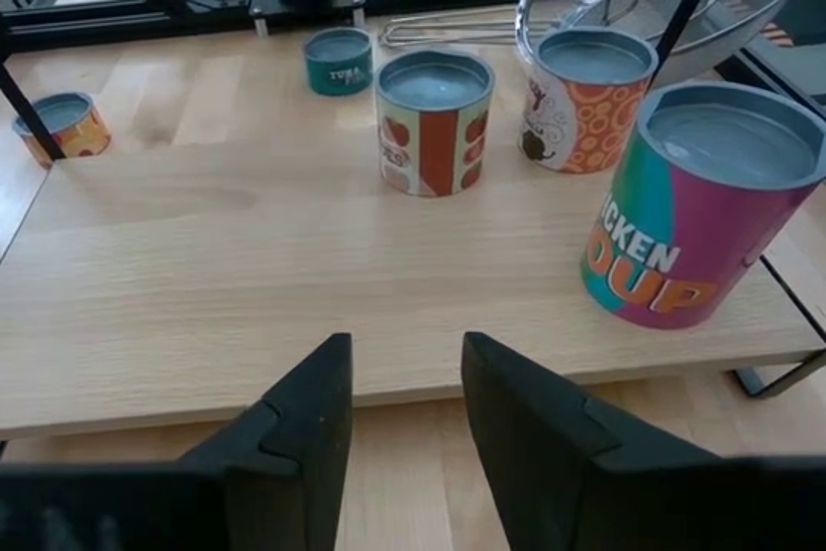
Question: From the camera's view, which of the two is not the leftmost: the green-and-red labelled can @ (435, 86) or the tomato-labelled can @ (68, 112)?
a. the tomato-labelled can
b. the green-and-red labelled can
Answer: b

Question: If every pixel's x were replaced by width minus x, which side would the tomato-labelled can @ (68, 112) land on, left or right?
a. left
b. right
Answer: b

Question: Does dragging the red-patterned can @ (594, 63) rightward take it away from the middle of the image?
a. no
b. yes
Answer: b

Question: Suppose the picture is mirrored top-to-bottom. Is the red-patterned can @ (594, 63) then to the right or left of the green-and-red labelled can @ (435, 86)?
a. right
b. left
Answer: a

Question: Towing the green-and-red labelled can @ (435, 86) and the tomato-labelled can @ (68, 112) away from the lens together, is the green-and-red labelled can @ (435, 86) the trailing one?
a. no
b. yes
Answer: b

